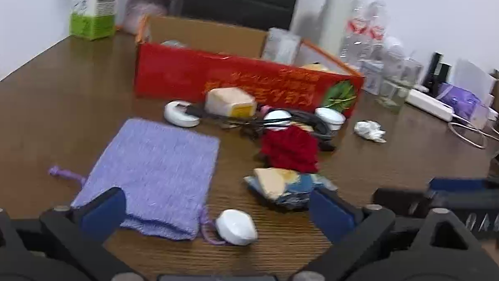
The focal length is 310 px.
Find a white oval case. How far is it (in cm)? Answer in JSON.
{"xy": [235, 227], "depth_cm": 19.3}
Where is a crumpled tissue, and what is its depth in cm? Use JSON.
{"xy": [370, 131], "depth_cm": 39.1}
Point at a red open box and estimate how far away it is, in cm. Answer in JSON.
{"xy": [244, 81], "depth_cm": 38.6}
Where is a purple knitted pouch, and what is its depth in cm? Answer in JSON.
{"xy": [156, 172], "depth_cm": 24.4}
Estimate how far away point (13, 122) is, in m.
0.267
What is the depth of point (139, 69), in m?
0.355
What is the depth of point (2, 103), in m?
0.292
